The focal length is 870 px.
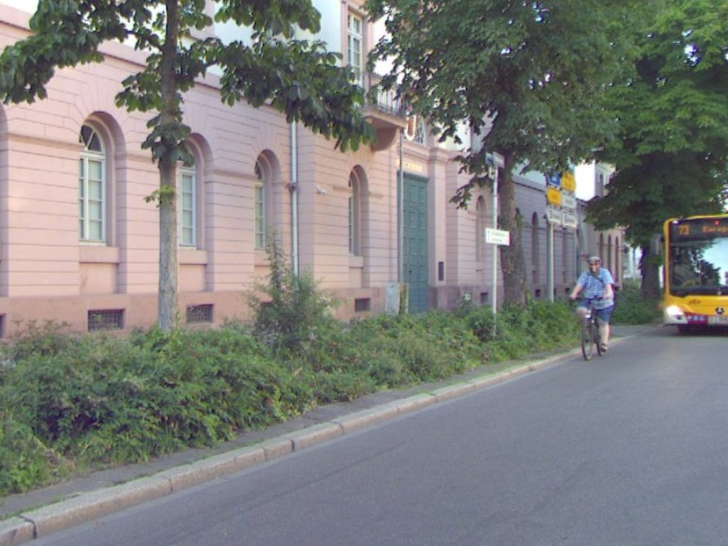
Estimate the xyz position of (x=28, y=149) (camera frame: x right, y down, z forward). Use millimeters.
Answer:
(-5576, -2013, 13907)

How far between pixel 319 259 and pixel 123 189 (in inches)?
277

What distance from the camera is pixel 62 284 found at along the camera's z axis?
14.7m

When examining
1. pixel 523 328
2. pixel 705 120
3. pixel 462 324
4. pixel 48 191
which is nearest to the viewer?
pixel 48 191

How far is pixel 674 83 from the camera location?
108 feet

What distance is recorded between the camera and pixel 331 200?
23.0m

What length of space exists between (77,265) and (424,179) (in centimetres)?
1777

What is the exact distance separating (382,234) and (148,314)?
10.5 meters

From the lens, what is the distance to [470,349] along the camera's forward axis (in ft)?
49.4

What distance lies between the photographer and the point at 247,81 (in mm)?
9876

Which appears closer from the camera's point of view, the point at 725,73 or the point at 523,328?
the point at 523,328

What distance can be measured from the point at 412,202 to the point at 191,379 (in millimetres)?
23034

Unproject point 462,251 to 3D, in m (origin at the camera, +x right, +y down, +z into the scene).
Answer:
(3.34, -0.74, 32.37)

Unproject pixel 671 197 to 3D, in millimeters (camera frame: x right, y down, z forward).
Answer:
(10800, -2652, 34843)

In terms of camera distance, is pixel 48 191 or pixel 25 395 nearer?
pixel 25 395

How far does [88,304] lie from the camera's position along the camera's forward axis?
49.7 feet

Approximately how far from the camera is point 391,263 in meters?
26.6

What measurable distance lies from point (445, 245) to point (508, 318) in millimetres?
12714

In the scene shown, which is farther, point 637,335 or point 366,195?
point 366,195

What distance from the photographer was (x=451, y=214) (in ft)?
106

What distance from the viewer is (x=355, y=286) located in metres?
24.1

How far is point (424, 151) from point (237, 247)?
40.4 feet

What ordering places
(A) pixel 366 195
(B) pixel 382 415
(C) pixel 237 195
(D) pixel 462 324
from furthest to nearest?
(A) pixel 366 195
(C) pixel 237 195
(D) pixel 462 324
(B) pixel 382 415
